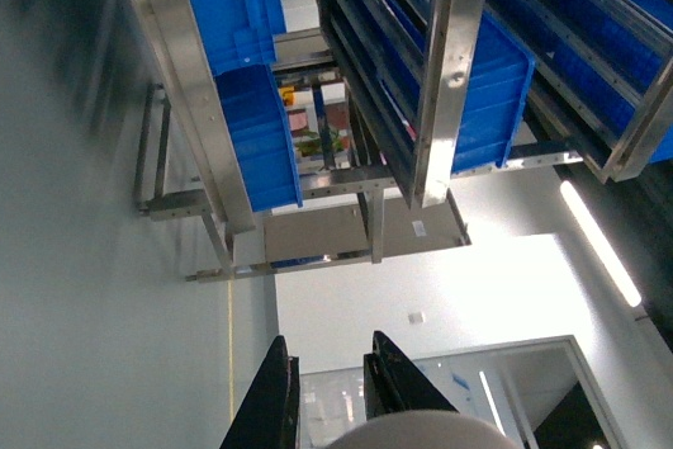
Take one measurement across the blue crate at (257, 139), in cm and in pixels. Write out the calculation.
Actual size ≈ 14.2 cm
Edges: (234, 146), (289, 131)
Size in pixels = sqrt((289 - 234)^2 + (146 - 131)^2) = 57 px
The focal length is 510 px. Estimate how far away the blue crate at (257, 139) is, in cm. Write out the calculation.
Distance = focal length * actual size / size in pixels = 510 * 14.2 / 57 = 127.1 cm
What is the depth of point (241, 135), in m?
1.240
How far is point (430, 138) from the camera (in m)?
1.259
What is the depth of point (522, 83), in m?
1.180
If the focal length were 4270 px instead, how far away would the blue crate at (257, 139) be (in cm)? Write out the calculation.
Distance = focal length * actual size / size in pixels = 4270 * 14.2 / 57 = 1063.8 cm
